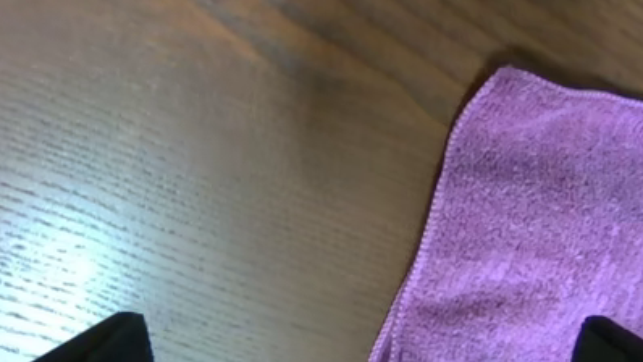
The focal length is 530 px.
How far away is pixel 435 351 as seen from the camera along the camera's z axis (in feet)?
0.77

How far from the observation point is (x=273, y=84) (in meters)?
0.21

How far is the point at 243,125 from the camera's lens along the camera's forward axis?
0.21 meters

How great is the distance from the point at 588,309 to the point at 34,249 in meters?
0.24

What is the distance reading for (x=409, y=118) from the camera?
0.22 m

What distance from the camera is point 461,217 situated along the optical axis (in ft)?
0.74

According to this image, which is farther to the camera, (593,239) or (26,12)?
(593,239)

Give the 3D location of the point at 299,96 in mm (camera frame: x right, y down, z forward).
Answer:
(-9, -34, 212)

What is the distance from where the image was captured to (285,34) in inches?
8.18

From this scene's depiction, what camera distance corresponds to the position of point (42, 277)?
0.693ft

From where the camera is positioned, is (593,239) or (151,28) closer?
(151,28)

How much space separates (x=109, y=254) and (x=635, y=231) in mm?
232

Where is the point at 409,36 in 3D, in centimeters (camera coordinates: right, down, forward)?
(3.7, -6.0, 21.4)

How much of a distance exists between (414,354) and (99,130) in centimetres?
16.1

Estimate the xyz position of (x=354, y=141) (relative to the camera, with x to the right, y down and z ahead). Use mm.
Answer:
(14, -17, 218)

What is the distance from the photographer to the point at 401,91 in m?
0.22

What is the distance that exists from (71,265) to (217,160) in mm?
69

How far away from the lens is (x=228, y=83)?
208 mm

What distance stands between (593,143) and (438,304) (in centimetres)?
10.1

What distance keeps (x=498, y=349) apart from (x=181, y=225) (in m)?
0.15

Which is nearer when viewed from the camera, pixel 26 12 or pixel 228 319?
pixel 26 12
